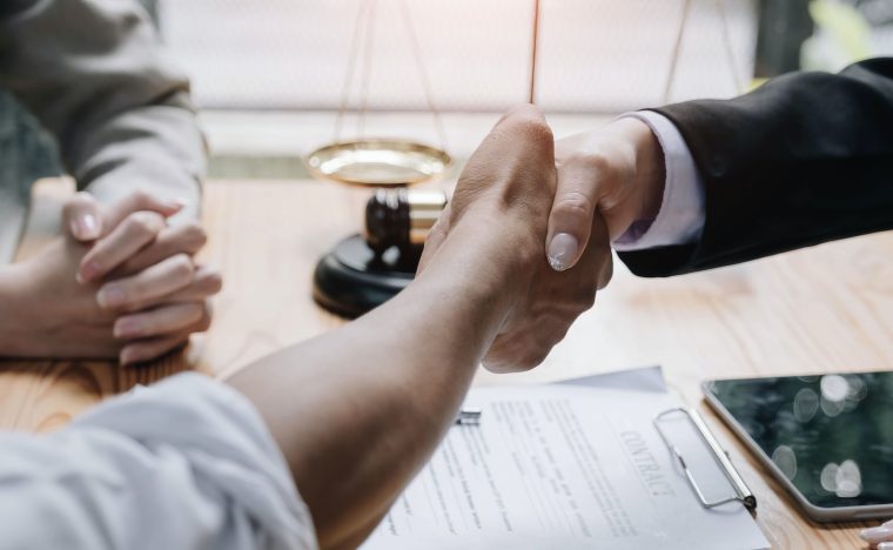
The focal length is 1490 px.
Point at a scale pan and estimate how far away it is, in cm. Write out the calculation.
Location: (378, 162)
Opposite edges: (307, 162), (449, 163)
Apparent size = √((449 - 307)² + (163 - 162)²) = 142 px
Real size ≈ 12.0 cm
Distance = focal length · real size / apparent size = 1490 · 12.0 / 142 = 125.9 cm
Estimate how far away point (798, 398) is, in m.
0.953
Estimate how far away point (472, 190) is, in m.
0.934
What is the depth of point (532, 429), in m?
0.921
